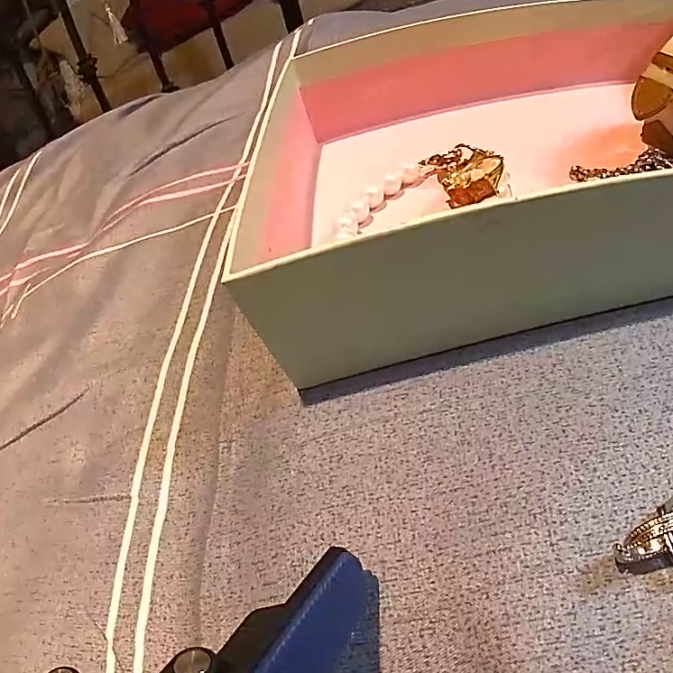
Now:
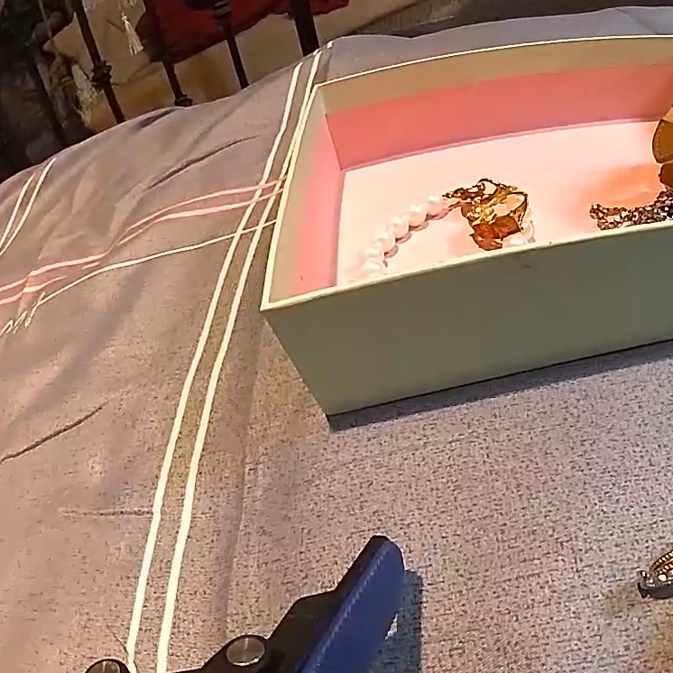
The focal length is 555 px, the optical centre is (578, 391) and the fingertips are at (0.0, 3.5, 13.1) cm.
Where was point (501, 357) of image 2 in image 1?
[476, 322]
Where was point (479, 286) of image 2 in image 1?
[449, 247]
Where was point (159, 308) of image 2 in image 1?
[138, 292]
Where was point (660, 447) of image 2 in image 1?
[641, 411]
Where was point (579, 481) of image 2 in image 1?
[555, 449]
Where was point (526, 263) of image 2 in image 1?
[495, 220]
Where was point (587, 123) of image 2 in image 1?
[567, 86]
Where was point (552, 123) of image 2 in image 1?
[531, 87]
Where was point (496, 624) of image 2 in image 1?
[466, 602]
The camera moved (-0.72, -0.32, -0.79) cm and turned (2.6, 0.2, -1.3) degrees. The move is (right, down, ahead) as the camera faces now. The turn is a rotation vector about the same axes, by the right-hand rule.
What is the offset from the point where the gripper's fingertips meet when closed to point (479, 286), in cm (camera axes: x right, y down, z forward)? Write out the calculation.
Match in image 1: (449, 247)
Lens distortion: too large to triangulate
Depth by eye: about 13.7 cm
Right of the camera = (x - centre x) * depth / focal length = (479 - 578) * 13.7 / 555 = -2.4 cm
Down from the camera = (y - centre y) * depth / focal length = (286 - 391) * 13.7 / 555 = -2.6 cm
From the fingertips = (right, down, depth) - fingertips = (-2.4, -2.6, 13.7) - (0.0, 3.5, 13.1) = (-2.4, -6.1, 0.6) cm
Would the fingertips close on that exact spot? no
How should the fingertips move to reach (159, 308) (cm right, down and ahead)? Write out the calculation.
Match in image 1: (138, 292)
Lens distortion: too large to triangulate
Depth by eye: about 20.7 cm
Right of the camera: about -20.1 cm
Down from the camera: about -4.0 cm
From the fingertips = (right, down, depth) - fingertips = (-20.1, -4.0, 20.7) - (0.0, 3.5, 13.1) = (-20.1, -7.5, 7.6) cm
Would the fingertips close on that exact spot? no
